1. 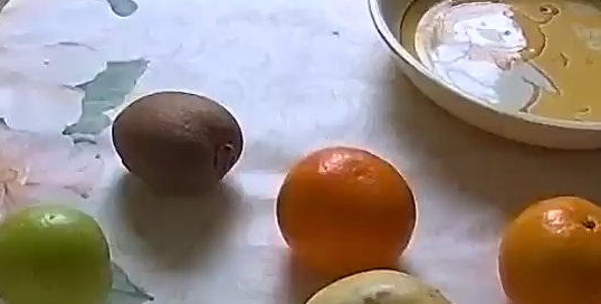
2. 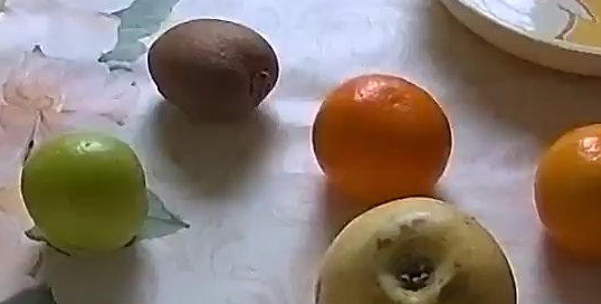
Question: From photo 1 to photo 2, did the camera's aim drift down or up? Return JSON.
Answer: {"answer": "down"}

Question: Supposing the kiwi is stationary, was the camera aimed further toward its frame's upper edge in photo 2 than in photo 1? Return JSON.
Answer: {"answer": "no"}

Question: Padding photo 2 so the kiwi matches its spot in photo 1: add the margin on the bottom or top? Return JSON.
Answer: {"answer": "top"}

